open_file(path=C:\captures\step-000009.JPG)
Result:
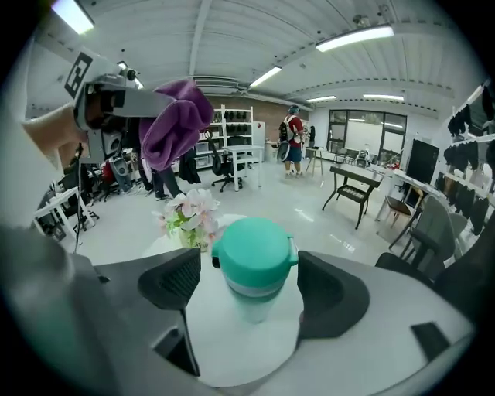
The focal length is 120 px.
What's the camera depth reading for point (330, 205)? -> 1.67 m
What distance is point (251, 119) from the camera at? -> 3.72 m
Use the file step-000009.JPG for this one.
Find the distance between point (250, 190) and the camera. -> 2.32 m
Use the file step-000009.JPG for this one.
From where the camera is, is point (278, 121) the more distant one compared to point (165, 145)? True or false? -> true
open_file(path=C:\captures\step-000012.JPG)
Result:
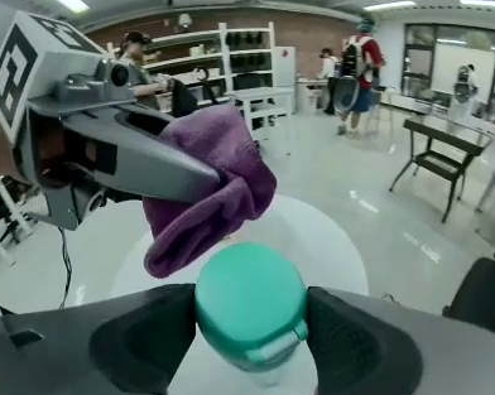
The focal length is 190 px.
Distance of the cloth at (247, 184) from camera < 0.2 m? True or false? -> true
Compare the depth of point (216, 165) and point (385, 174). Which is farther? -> point (385, 174)
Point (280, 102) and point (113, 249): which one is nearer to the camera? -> point (113, 249)
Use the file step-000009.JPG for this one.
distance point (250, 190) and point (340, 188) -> 1.56 m
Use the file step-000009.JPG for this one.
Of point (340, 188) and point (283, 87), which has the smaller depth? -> point (340, 188)
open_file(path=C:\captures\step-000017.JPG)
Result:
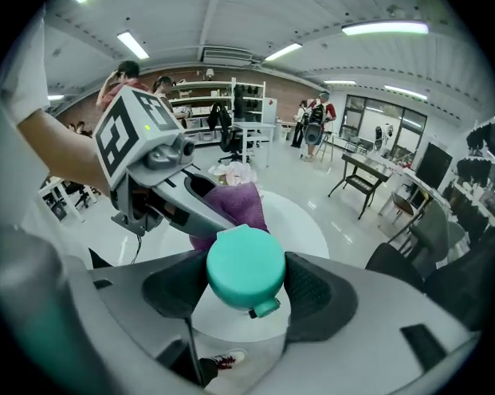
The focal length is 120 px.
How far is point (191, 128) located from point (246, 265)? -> 4.06 m
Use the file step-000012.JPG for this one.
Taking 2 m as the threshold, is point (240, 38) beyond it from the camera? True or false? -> true
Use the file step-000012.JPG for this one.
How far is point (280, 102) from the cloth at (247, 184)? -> 3.99 m
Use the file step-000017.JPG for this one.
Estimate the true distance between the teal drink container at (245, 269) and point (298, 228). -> 0.35 m
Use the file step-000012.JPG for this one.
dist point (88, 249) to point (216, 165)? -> 1.98 m
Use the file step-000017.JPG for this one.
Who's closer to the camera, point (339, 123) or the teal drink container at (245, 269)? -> the teal drink container at (245, 269)
